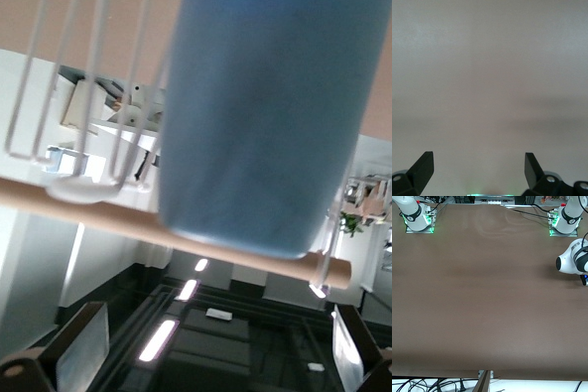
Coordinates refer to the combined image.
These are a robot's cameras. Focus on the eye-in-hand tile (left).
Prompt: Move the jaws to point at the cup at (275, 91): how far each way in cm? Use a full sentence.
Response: The end effector points straight at the cup at (275, 91) after shifting 2.0 centimeters to the right and 8.9 centimeters up.

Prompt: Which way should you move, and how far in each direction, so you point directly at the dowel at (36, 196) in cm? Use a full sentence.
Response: The planar move that aligns the end effector with the dowel at (36, 196) is 8.7 centimeters to the left and 4.6 centimeters up.

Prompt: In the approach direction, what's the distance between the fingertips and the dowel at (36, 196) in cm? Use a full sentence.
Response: The gripper's remaining advance to be level with the dowel at (36, 196) is 1.7 centimeters.

